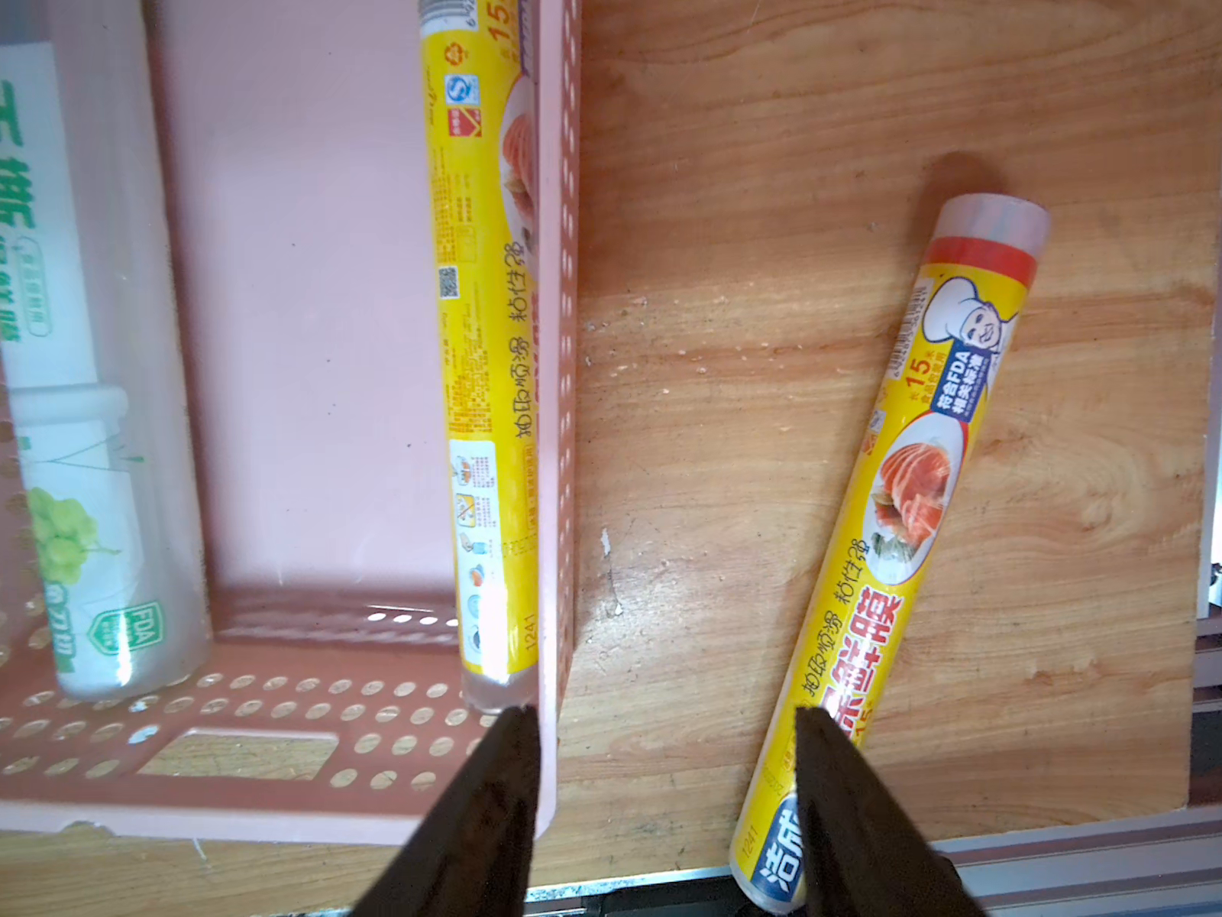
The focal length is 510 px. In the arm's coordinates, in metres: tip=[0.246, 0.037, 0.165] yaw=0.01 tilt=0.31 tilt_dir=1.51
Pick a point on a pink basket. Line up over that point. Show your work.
Pink basket: pixel (332, 670)
Going straight down, the gripper lands at: (675, 511)
Gap right in the picture ≈ -0.161 m
Gap up in the picture ≈ -0.068 m
Picture right, in the arm's axes = (cos(yaw), sin(yaw)) = (cos(0.01), sin(0.01)) = (1.000, 0.010)
Picture up, in the arm's axes = (-sin(yaw), cos(yaw)) = (-0.010, 1.000)
Move = gap right · picture right + gap up · picture up = -0.161 · (1.000, 0.010) + (-0.068) · (-0.010, 1.000) = (-0.160, -0.070) m
New position = tip + move = (0.246, 0.037) + (-0.160, -0.070) = (0.086, -0.033) m
Distance to move = √((-0.160)² + (-0.070)²) = 0.175 m
Lined up before the move (within 0.02 m)? 0.175 ≥ 0.02, so no
